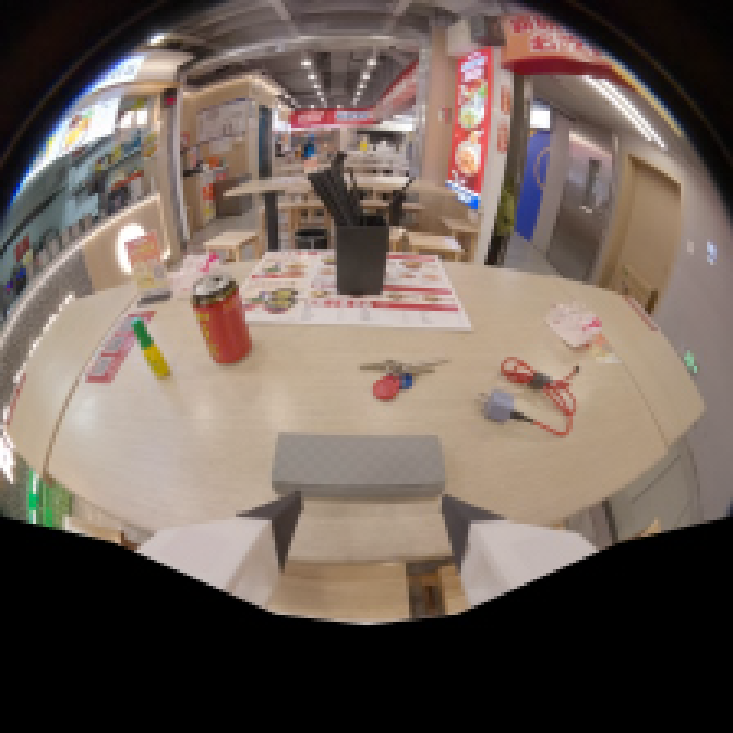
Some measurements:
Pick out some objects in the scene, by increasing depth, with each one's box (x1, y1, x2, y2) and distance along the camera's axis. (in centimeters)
- charger with red cable: [481, 357, 579, 435], 29.7 cm
- red soda can: [193, 272, 252, 363], 29.8 cm
- wooden stool: [268, 560, 409, 622], 37.6 cm
- wooden stool: [438, 566, 468, 615], 38.0 cm
- crumpled tissue packet: [546, 301, 602, 347], 41.1 cm
- paper menu placemat: [242, 252, 471, 331], 50.6 cm
- wooden stool: [203, 232, 262, 262], 153.1 cm
- wooden stool: [409, 232, 465, 262], 155.9 cm
- wooden stool: [389, 226, 409, 252], 158.1 cm
- wooden stool: [442, 216, 478, 262], 189.8 cm
- wooden stool: [402, 203, 425, 226], 235.9 cm

